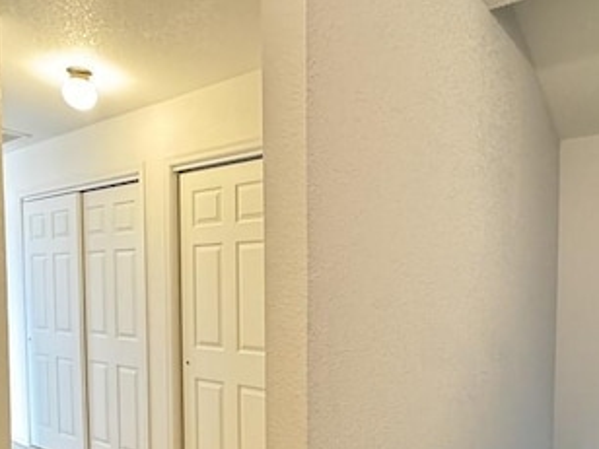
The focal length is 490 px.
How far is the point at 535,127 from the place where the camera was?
2.05 metres

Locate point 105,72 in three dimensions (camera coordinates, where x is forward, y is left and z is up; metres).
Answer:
(2.63, 0.94, 0.70)

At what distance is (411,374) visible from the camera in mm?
1060

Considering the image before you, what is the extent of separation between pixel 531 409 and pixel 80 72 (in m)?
2.65

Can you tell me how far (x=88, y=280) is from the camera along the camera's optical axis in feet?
11.3

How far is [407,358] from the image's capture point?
3.43 ft

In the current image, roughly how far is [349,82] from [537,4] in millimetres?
1197

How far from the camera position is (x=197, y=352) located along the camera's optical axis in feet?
9.00

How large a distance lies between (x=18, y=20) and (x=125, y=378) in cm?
202

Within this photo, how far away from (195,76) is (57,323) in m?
2.16

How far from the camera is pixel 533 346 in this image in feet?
6.63

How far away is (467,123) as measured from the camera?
54.3 inches

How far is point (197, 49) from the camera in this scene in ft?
7.73

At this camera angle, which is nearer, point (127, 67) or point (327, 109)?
point (327, 109)

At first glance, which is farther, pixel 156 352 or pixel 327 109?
pixel 156 352

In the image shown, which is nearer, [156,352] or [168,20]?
[168,20]

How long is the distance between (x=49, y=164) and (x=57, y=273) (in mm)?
770

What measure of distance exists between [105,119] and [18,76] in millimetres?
651

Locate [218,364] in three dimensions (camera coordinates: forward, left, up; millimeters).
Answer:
(2640, 443, -800)

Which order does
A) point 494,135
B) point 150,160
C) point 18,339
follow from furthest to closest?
1. point 18,339
2. point 150,160
3. point 494,135

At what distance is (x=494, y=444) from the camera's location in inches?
60.8

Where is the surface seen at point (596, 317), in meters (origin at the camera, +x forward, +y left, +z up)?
(2.32, -1.50, -0.48)

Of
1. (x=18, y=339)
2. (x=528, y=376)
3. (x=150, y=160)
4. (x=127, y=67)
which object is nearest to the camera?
(x=528, y=376)
